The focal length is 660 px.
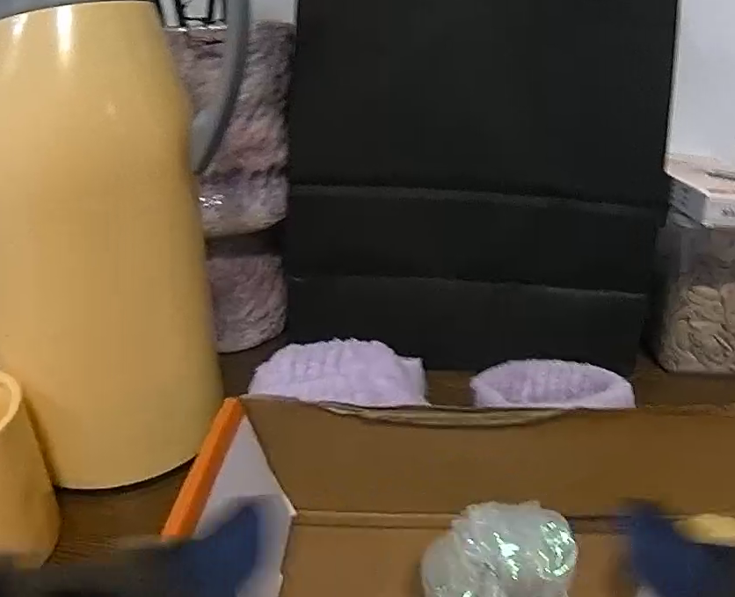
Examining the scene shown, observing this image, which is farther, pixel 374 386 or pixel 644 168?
pixel 644 168

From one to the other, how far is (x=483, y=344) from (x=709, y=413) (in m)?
0.204

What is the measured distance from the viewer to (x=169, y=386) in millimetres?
341

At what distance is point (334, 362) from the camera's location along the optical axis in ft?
1.108

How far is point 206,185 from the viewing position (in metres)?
0.425

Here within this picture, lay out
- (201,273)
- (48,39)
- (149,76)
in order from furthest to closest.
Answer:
1. (201,273)
2. (149,76)
3. (48,39)

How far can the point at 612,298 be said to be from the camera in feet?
1.421

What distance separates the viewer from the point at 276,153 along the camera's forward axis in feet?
1.463

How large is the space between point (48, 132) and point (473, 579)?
0.867ft

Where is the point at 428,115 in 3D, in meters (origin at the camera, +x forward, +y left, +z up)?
(0.418, -0.038, 0.121)

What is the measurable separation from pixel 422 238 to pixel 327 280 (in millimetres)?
73

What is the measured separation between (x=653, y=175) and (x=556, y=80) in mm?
91

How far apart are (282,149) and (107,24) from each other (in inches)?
7.23

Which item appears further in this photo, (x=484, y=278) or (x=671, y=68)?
(x=484, y=278)

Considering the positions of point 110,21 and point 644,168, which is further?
point 644,168

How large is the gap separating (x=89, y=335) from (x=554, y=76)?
316 mm

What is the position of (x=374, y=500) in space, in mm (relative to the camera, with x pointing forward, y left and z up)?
(300, -2, -95)

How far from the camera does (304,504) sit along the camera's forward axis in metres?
0.304

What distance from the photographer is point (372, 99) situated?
1.375 feet

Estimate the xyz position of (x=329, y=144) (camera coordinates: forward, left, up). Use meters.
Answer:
(0.432, 0.027, 0.103)

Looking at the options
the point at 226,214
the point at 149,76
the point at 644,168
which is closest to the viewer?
the point at 149,76

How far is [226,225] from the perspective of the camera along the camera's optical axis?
1.446 feet

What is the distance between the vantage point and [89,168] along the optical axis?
11.16 inches
